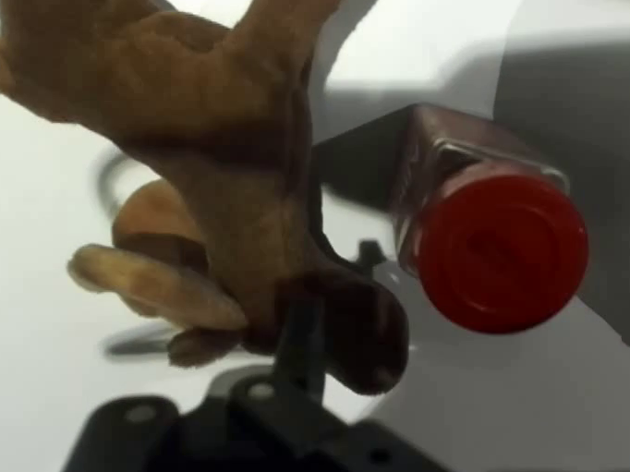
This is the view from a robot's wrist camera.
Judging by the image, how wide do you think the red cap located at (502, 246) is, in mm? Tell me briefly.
Edge to edge, the red cap located at (502, 246) spans 42 mm.
